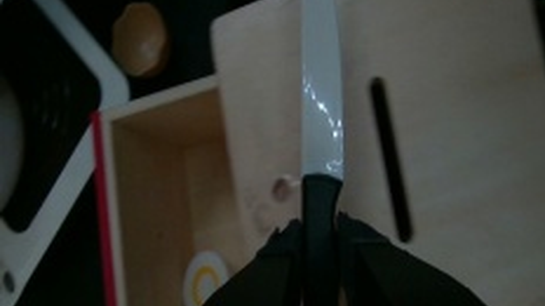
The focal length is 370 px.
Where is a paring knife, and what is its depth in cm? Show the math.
Pixel: (323, 128)
Endpoints: (305, 139), (342, 138)
Size in the image = √((342 − 305)² + (139 − 138)²) = 37 px
True size ≈ 1.3 cm
Depth = focal length × true size ÷ size in the image = 370 × 1.3 ÷ 37 = 13.0 cm
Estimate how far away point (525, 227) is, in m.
0.158
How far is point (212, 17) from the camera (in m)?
0.304
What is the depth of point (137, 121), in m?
0.221
